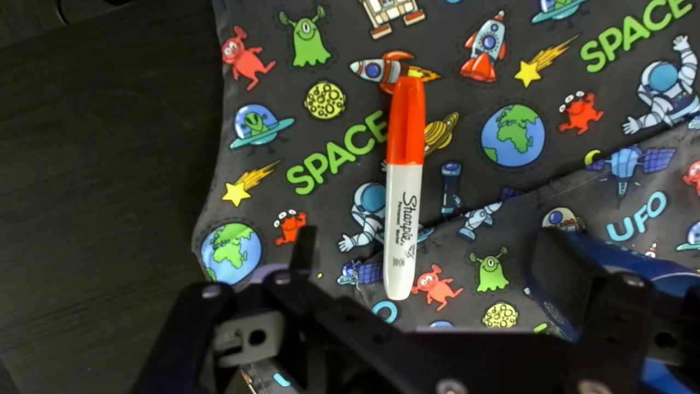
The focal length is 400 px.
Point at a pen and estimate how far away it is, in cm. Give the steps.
Location: (407, 114)
Edges: (397, 300), (409, 76)
Apparent size = sqrt((409 - 397)**2 + (300 - 76)**2) = 224 px
Actual size ~ 13.8 cm
Distance from the camera = focal length * actual size / apparent size = 400 * 13.8 / 224 = 24.6 cm
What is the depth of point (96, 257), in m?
0.253
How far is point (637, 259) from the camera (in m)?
0.210
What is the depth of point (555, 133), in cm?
25.2
